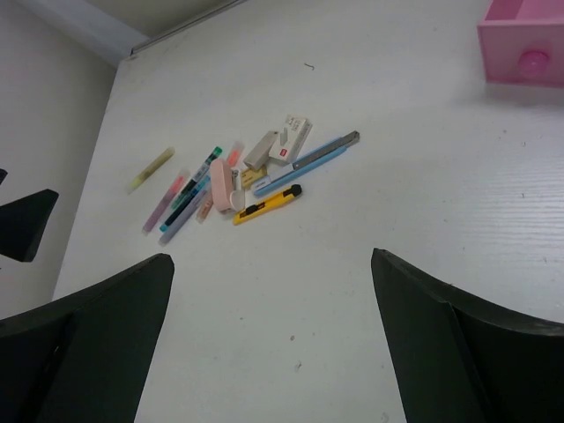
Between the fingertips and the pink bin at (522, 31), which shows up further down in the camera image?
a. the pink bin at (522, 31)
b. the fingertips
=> b.
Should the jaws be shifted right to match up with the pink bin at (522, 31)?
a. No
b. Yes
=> b.
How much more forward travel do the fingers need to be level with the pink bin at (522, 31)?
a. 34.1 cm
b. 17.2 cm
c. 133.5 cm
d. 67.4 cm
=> b.
